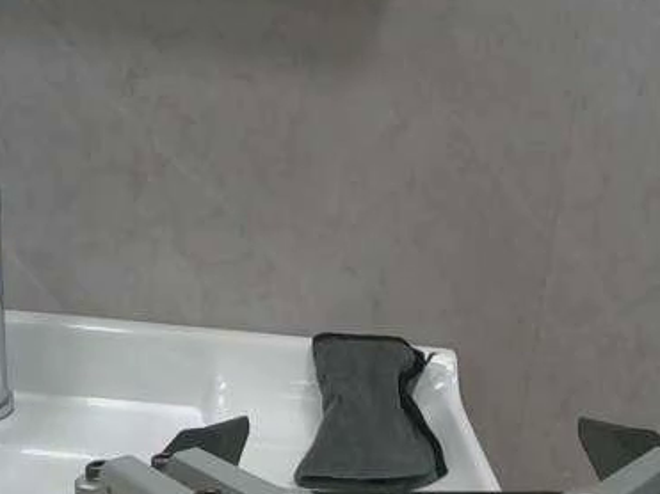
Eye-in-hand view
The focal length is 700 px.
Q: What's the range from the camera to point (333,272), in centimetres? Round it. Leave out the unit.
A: 63
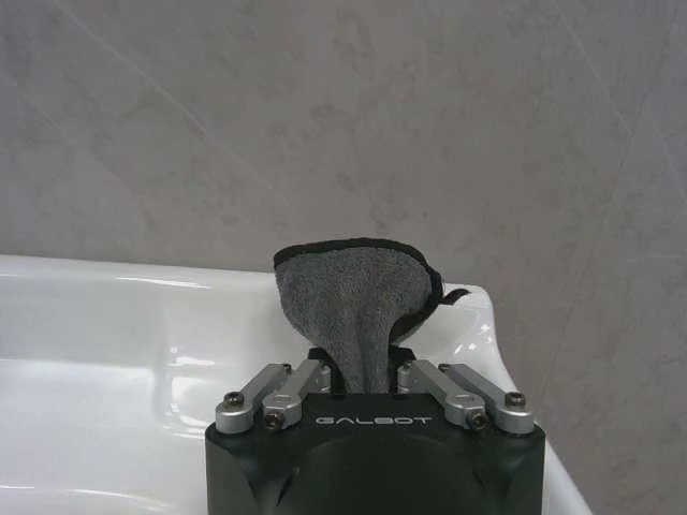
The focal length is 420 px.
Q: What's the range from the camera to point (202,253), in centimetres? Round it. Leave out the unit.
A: 28
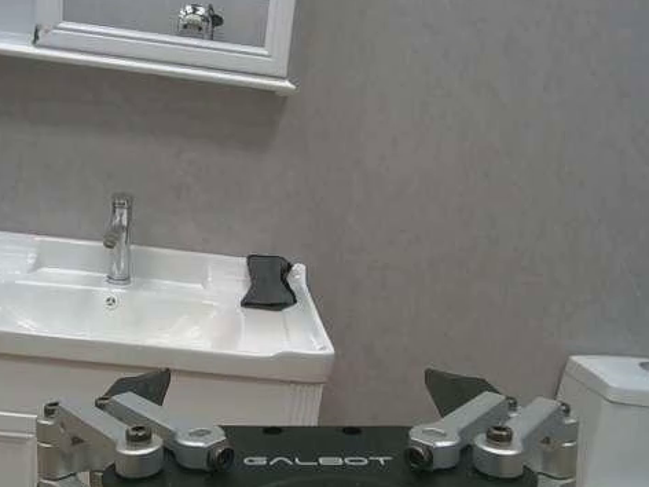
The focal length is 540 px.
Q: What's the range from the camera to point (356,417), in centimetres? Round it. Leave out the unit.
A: 128
